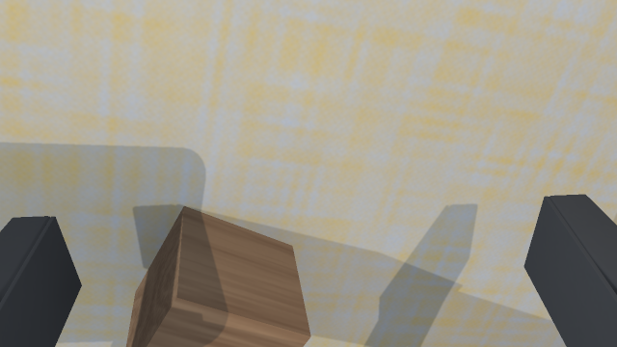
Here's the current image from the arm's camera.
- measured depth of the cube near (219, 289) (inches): 4
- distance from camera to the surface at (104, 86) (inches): 4
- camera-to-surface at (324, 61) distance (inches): 4
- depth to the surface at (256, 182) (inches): 4
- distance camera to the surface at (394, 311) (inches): 5
